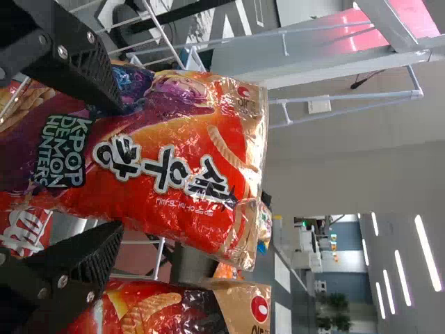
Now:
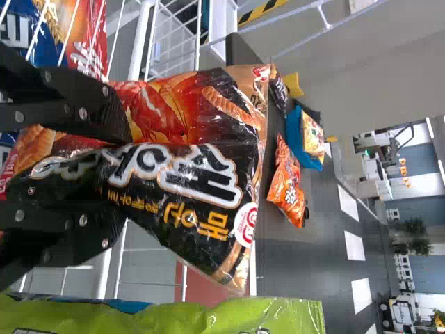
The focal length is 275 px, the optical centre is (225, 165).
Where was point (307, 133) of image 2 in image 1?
[258, 218]
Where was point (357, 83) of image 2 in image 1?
[308, 175]
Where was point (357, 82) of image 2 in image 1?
[307, 174]
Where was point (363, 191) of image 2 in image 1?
[297, 261]
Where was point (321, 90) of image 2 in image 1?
[275, 174]
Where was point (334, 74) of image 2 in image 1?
[288, 163]
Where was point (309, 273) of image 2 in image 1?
out of view
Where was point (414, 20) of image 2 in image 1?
[359, 134]
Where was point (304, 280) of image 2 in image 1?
out of view
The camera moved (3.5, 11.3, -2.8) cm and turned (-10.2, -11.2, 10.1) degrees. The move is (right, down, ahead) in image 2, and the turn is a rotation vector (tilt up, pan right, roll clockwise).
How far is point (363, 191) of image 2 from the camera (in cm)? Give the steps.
Match in image 1: (297, 261)
Lens distortion: small
Without the rotation = (297, 261) rotated by (10.2, 11.2, -10.1) degrees = (366, 195)
Shift in y = 195 - 191 = 4 px, too small to triangulate
Depth: about 664.1 cm
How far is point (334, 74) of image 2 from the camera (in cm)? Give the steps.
Match in image 1: (288, 163)
Lens distortion: small
Without the rotation = (288, 163) rotated by (10.2, 11.2, -10.1) degrees = (344, 95)
Shift in y = 95 - 74 = 21 px
Pixels from centre = 95 - 165 = -70 px
Depth = (focal length * move down - pixels from centre * move ahead) / shift = (275 * 11.3 - (-70) * (-2.8)) / 21 = (3107.5 - 196) / 21 = 2911.5 / 21 = 138.6 cm
